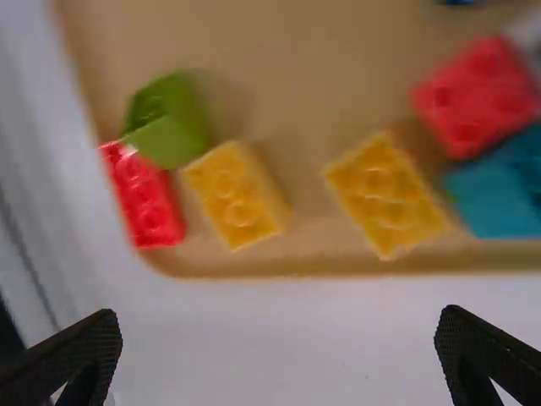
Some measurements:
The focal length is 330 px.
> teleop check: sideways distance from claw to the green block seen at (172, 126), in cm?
Left: 4.9 cm
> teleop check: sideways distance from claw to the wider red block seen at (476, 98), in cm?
Right: 7.1 cm
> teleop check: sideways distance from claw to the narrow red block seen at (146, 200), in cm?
Left: 7.8 cm
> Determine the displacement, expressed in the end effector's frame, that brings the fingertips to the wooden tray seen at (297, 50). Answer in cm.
Right: 0.8 cm, up: 7.0 cm, forward: 9.7 cm
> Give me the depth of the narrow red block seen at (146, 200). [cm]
19.6 cm
